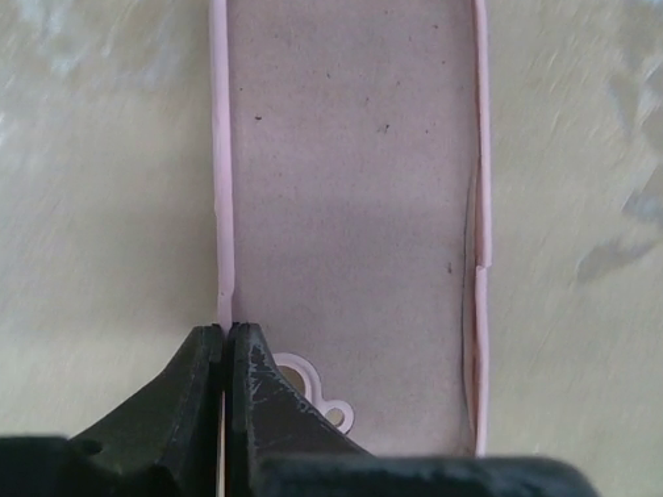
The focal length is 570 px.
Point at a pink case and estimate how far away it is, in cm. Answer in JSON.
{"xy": [350, 28], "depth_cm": 15.9}
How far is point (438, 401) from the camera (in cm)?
18.7
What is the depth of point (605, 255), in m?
0.197
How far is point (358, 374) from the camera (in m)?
0.179
